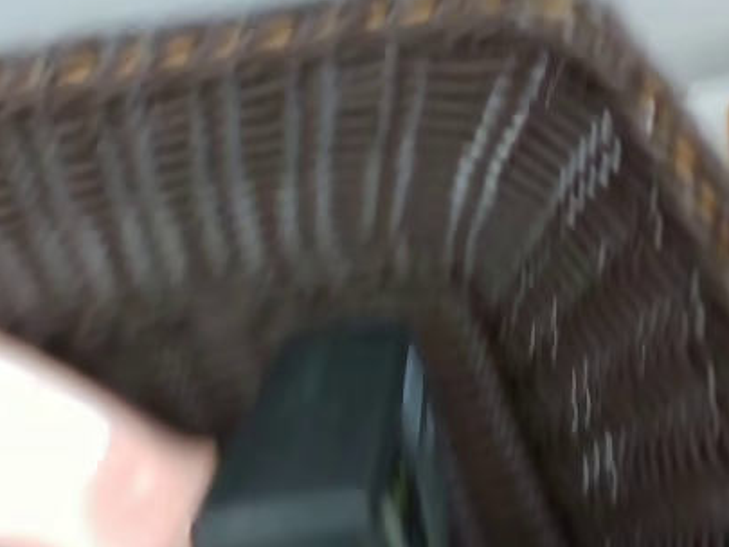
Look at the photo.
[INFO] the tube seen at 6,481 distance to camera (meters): 0.29
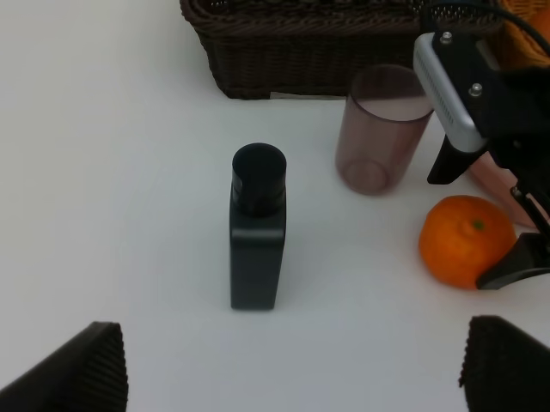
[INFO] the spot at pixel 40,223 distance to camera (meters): 0.43
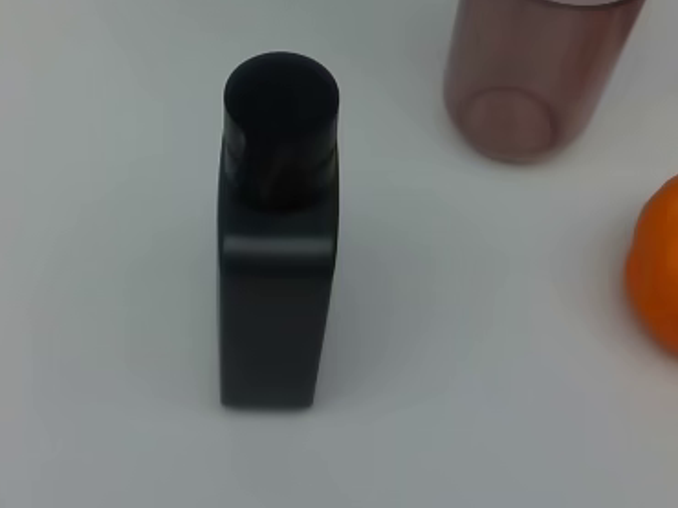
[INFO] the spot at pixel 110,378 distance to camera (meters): 0.40
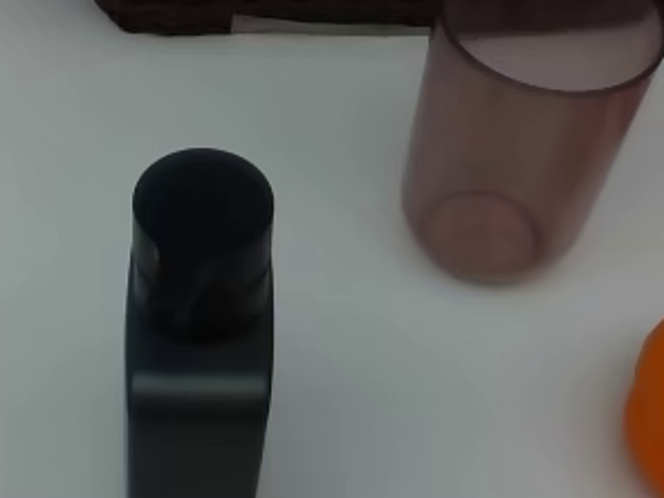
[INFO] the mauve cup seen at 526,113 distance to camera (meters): 0.39
